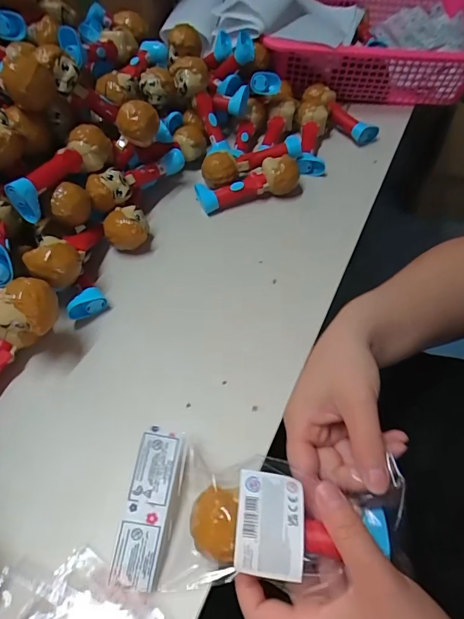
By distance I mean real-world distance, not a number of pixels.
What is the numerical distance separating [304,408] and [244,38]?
522 mm

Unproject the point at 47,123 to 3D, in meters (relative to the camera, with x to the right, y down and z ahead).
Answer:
(-0.189, -0.190, 0.416)

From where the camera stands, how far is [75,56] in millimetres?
455

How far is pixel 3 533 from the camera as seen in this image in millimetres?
281

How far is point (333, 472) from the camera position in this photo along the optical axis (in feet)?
0.97

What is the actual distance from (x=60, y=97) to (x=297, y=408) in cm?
39.2

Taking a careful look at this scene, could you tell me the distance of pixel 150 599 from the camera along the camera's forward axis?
25.7 centimetres

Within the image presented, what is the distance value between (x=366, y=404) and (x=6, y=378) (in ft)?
0.99

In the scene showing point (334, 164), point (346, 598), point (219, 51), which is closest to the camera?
point (346, 598)

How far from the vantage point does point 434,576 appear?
1.145ft

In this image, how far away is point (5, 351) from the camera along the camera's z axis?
34.8cm

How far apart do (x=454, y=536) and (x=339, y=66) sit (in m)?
0.60

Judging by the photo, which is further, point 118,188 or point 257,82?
point 257,82

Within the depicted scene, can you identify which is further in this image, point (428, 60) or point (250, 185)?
point (428, 60)

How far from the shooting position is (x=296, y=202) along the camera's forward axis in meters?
0.51

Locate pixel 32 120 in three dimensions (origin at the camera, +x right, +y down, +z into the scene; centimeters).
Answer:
(-19.4, -18.4, 39.6)

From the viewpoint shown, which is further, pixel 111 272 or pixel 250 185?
pixel 250 185

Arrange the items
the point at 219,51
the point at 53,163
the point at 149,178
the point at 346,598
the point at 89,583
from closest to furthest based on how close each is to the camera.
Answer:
the point at 346,598 → the point at 89,583 → the point at 53,163 → the point at 149,178 → the point at 219,51

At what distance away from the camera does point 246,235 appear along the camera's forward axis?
475 millimetres

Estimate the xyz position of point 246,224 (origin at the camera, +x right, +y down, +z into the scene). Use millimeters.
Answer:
(17, -101, 483)

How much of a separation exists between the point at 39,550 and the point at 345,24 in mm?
851

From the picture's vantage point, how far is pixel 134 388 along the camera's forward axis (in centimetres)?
35.7

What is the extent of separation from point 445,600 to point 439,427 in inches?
5.76
